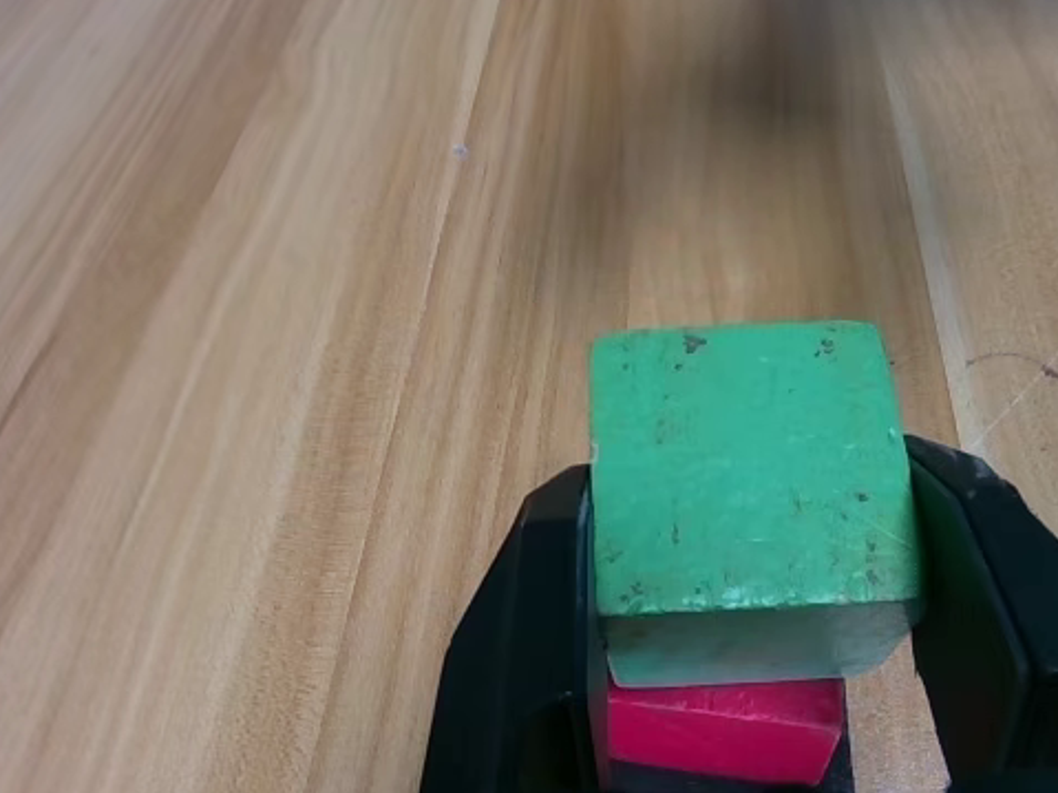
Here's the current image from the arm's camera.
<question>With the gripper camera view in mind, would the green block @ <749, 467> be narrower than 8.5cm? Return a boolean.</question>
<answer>True</answer>
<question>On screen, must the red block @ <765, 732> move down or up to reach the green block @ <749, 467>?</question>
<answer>Up.</answer>
